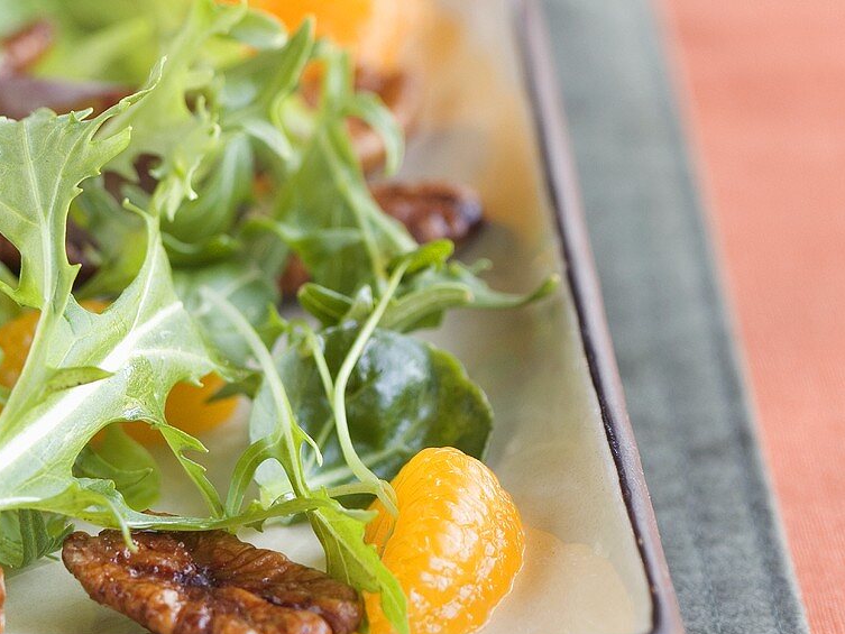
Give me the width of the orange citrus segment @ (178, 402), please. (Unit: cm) 1.6
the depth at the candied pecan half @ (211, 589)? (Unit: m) 0.205
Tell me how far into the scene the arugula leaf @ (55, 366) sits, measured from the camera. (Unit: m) 0.205
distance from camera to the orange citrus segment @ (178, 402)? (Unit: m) 0.237
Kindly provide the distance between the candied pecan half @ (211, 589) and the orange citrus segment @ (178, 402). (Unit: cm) 3.8
